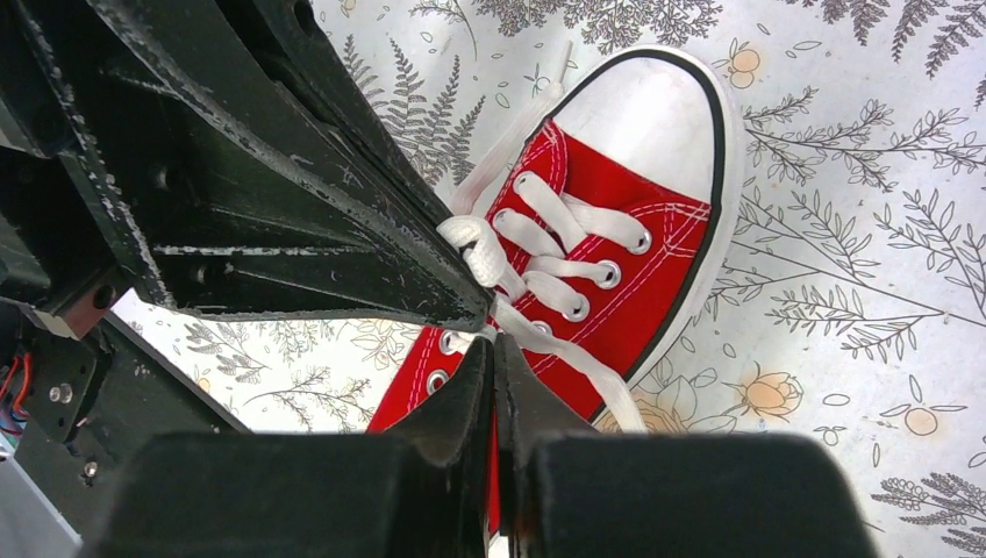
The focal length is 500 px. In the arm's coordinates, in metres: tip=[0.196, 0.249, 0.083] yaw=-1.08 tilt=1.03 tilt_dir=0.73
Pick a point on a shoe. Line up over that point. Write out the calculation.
Shoe: at (597, 243)
Spot straight below the gripper: (564, 344)
Gap right in the image ~ 0.025 m
Gap up in the image ~ 0.034 m
Image right, in the arm's axes = (cos(yaw), sin(yaw)) = (cos(-1.08), sin(-1.08)) = (0.471, -0.882)
Image up, in the arm's axes = (-sin(yaw), cos(yaw)) = (0.882, 0.471)
Move = gap right * image right + gap up * image up = 0.025 * (0.471, -0.882) + 0.034 * (0.882, 0.471) = (0.042, -0.006) m
Goal = tip + move = (0.196, 0.249) + (0.042, -0.006) = (0.238, 0.243) m
Length of the move = sqrt(0.042**2 + (-0.006)**2) = 0.042 m
Lined up to begin with (within 0.02 m)? 0.042 >= 0.02, so no
